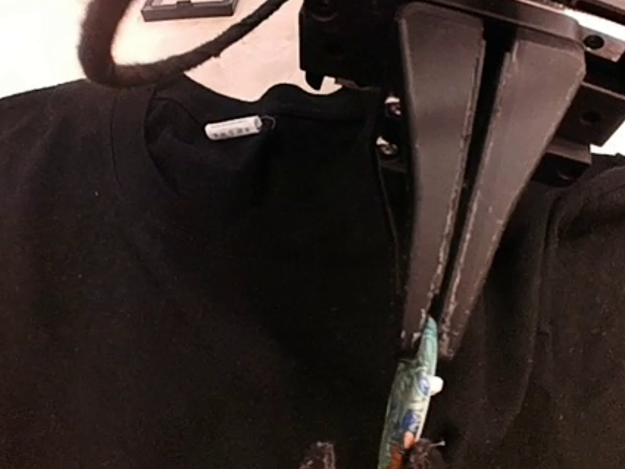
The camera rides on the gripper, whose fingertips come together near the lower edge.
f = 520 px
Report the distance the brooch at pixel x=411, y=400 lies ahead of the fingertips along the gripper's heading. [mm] Roughly 9 mm.
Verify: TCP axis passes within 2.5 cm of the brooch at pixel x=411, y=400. Yes.
